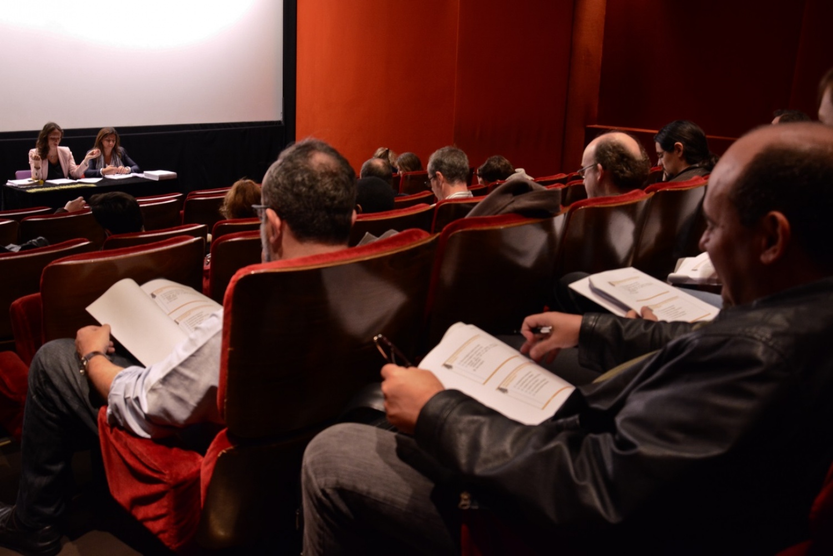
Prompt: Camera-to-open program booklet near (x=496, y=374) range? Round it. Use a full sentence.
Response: Looking through the camera, the open program booklet near (x=496, y=374) is about 191 centimeters away.

